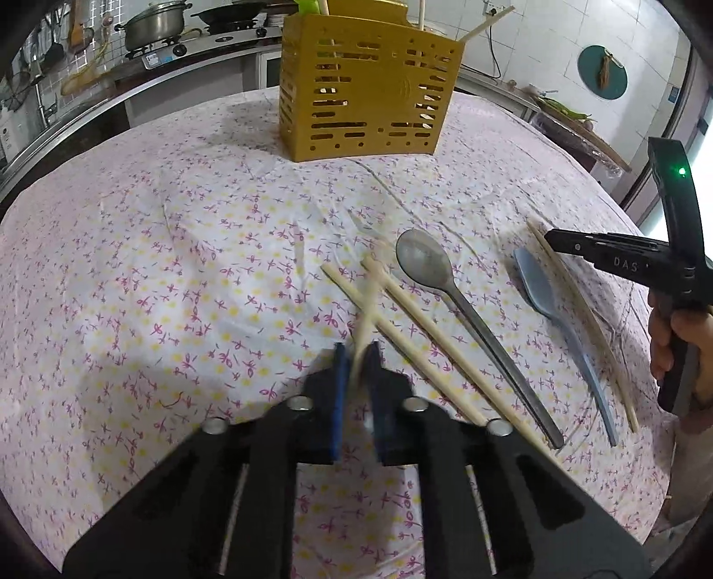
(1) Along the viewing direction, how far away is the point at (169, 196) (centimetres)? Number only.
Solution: 17.0
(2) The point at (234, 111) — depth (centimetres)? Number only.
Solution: 26.9
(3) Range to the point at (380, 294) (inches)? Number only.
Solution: 6.0
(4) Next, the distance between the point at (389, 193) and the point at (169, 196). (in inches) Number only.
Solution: 6.9
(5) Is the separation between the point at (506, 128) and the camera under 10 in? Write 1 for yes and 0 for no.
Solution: 0
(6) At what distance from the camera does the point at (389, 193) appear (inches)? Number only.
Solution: 8.2
